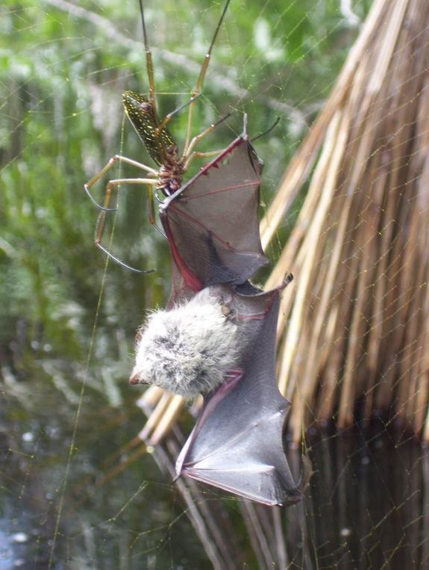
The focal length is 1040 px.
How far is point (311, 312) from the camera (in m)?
0.45
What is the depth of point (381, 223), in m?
0.41
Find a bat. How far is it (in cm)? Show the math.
Location: (222, 333)
Edges: (207, 166), (237, 494)
Apparent span = √((237 - 207)² + (494 - 166)²) = 329 px
True span ≈ 10.5 cm
Depth = focal length × true span / apparent span = 1040 × 10.5 / 329 = 33.2 cm
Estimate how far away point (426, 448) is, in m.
0.42
